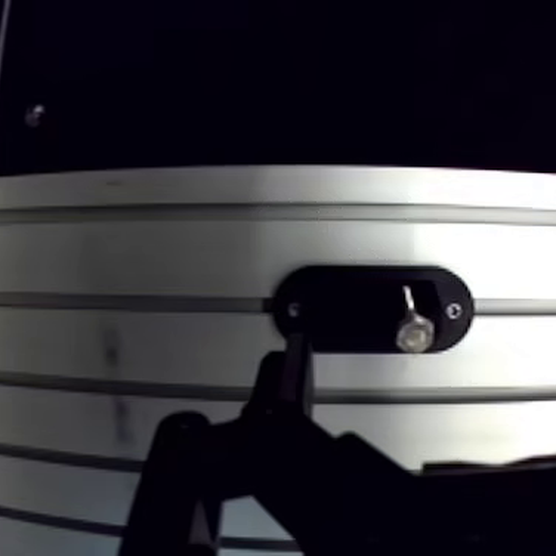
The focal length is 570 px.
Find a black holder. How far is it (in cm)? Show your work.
Pixel: (343, 308)
Edge pixels: (370, 265), (370, 352)
Apparent size = 352 - 265 = 87 px
Real size ≈ 4.5 cm
Depth = focal length · real size / apparent size = 570 · 4.5 / 87 = 29.5 cm
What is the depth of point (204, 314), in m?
0.302
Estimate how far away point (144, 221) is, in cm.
29.6
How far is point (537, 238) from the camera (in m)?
0.297
